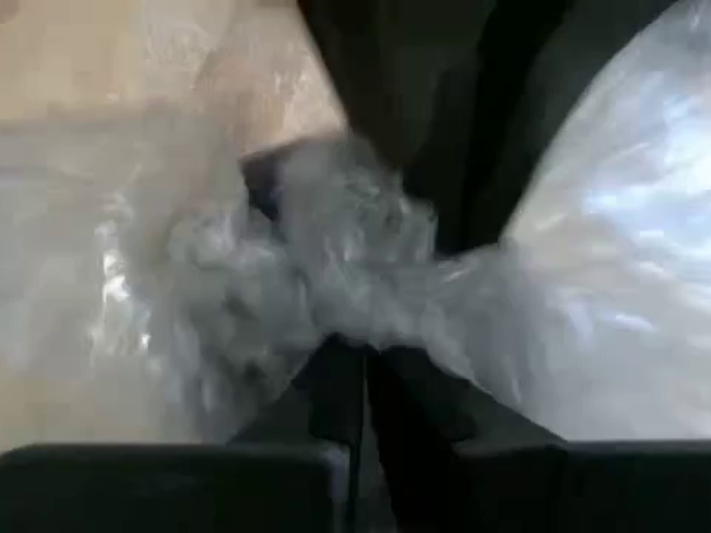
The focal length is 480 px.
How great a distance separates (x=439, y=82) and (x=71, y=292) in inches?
4.28

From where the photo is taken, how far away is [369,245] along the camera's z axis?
0.348 ft

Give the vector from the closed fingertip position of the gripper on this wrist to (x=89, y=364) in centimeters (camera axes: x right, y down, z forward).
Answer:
(-7.5, 0.7, 1.2)

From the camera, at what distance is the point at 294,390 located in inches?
2.80

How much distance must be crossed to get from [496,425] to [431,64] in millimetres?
55

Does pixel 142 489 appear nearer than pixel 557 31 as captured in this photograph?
Yes

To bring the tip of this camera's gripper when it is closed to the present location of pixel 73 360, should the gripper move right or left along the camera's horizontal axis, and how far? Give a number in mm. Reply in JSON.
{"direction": "left", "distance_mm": 80}

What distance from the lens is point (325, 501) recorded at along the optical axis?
0.117 ft

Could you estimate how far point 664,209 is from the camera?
0.171 m

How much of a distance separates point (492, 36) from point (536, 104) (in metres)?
0.012

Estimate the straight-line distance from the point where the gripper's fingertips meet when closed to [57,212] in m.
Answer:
0.100

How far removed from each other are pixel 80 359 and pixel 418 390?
9.6 cm

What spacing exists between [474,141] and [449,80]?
0.010 m

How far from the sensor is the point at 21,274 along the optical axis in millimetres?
128

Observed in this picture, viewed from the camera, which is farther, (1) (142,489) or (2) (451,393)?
(2) (451,393)

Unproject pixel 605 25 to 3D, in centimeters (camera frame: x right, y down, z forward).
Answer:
(3.5, -3.4, 6.9)

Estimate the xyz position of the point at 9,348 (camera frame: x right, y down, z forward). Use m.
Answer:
(-0.094, 0.022, 0.124)

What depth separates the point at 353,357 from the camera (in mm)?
85

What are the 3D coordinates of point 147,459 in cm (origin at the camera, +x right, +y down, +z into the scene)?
(-1.5, 1.4, 3.3)

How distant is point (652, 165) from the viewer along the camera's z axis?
17.6 cm

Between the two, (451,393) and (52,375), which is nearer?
(451,393)

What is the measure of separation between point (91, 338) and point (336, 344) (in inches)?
2.89

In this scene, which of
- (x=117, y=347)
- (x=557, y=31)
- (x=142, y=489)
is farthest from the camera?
(x=117, y=347)

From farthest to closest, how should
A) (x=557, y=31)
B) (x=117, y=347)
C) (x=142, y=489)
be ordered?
(x=117, y=347) > (x=557, y=31) > (x=142, y=489)

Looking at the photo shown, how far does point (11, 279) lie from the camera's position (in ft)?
0.418

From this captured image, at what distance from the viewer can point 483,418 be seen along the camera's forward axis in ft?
0.212
